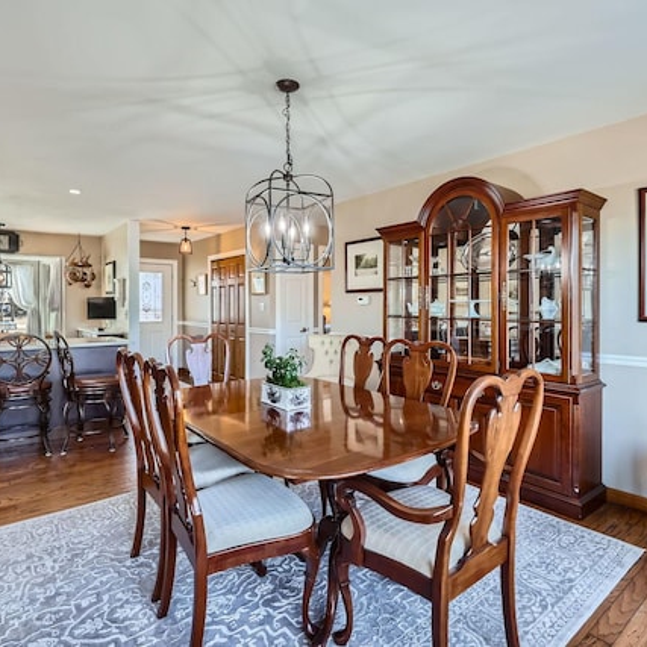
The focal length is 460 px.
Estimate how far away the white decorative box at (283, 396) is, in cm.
238.1
